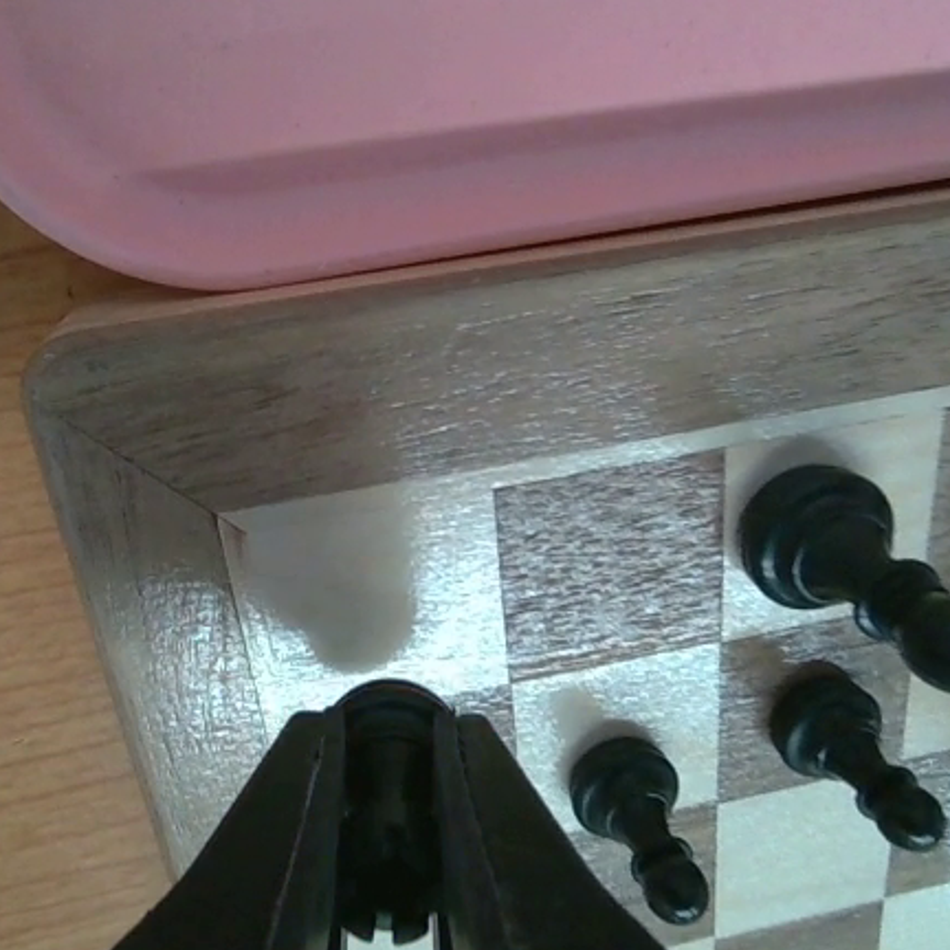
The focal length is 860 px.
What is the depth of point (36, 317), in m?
0.115
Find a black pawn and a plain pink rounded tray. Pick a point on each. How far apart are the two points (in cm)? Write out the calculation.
Black pawn: at (625, 779), depth ~ 11.9 cm
Plain pink rounded tray: at (214, 104), depth ~ 10.6 cm
Offset across the image ~ 10.4 cm
Depth offset = 11.9 - 10.6 = 1.3 cm
Total distance = sqrt(offset across the image**2 + depth offset**2) = sqrt(10.4**2 + 1.3**2) = 10.5 cm
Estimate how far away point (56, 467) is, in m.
0.098
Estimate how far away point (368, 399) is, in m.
0.100
